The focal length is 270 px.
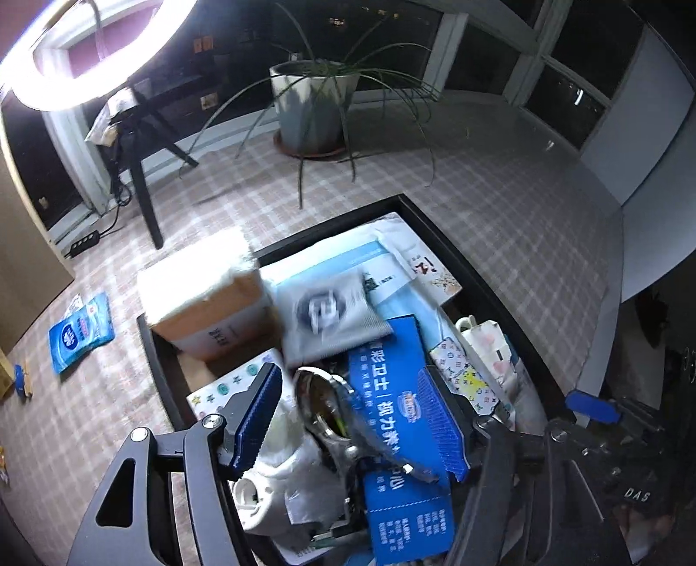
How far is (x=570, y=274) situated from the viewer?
1.208ft

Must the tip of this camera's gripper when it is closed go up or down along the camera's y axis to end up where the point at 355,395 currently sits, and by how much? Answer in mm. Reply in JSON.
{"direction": "down", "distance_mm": 31}

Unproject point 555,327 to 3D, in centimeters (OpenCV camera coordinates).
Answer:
(30.4, 4.6, 30.7)

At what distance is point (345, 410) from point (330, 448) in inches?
1.03

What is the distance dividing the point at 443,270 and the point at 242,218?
0.829 ft

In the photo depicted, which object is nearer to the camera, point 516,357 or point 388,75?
point 516,357

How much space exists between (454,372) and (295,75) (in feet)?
1.246

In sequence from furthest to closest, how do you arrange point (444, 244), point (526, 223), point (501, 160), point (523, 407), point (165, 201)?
point (501, 160) > point (526, 223) > point (165, 201) > point (444, 244) > point (523, 407)

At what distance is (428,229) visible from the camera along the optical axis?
0.283 metres

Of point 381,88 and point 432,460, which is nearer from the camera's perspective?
point 432,460

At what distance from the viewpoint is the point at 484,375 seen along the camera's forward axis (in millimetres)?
181

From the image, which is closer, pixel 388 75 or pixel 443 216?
pixel 443 216

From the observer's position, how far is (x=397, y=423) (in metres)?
0.157

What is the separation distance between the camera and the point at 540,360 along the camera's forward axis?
0.746ft

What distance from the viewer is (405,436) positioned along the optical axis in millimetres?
152

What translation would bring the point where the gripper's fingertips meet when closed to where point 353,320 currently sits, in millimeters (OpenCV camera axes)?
(4, -16, 71)

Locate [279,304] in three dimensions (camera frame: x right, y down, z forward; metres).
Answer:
(-0.057, 0.007, 0.212)

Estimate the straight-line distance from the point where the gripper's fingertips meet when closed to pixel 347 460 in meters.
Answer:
0.064

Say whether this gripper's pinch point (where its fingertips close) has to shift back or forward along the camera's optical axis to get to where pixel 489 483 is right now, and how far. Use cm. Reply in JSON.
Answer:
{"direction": "back", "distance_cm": 7.9}

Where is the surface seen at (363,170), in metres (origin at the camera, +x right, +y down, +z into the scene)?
(0.022, -0.197, 0.391)

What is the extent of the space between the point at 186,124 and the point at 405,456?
22.04 inches

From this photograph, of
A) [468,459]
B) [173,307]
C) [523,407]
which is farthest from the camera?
[523,407]

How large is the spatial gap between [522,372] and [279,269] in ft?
0.805

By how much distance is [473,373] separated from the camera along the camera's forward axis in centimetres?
17.6

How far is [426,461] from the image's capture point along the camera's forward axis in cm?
14.2

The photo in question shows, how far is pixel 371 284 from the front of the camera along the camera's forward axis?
0.222m

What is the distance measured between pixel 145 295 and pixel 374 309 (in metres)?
0.170
